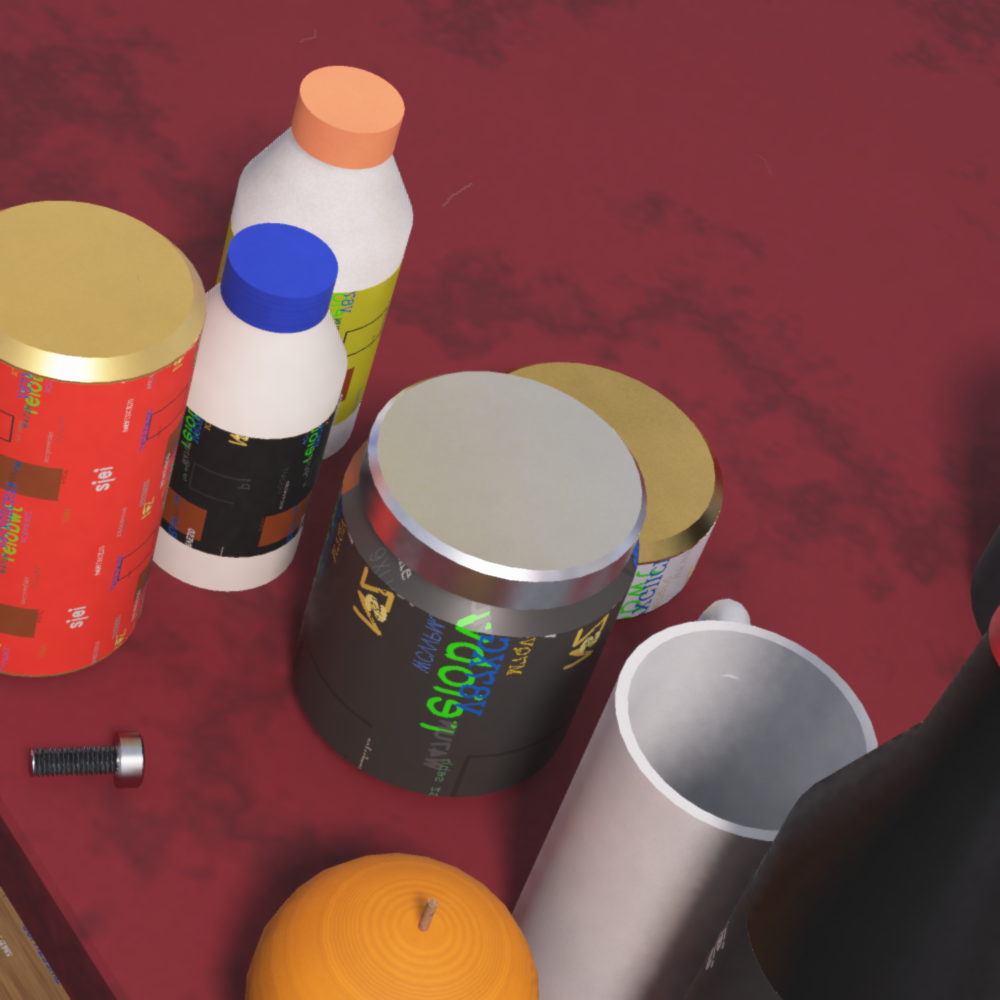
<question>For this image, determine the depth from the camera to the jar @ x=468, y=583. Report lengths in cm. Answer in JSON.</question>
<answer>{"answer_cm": 59.6}</answer>
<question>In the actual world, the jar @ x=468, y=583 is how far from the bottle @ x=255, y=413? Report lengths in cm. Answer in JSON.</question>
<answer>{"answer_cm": 8.5}</answer>
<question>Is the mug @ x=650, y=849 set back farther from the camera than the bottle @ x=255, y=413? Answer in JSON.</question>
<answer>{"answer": false}</answer>
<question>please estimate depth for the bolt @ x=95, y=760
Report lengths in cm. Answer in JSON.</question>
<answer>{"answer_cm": 62.6}</answer>
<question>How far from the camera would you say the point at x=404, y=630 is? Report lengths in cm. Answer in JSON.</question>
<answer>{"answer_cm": 61.1}</answer>
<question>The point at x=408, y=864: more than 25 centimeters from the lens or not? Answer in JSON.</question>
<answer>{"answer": true}</answer>
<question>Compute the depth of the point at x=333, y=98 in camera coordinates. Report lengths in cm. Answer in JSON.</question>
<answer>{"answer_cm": 66.3}</answer>
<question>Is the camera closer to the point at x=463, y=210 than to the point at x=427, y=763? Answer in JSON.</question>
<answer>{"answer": false}</answer>
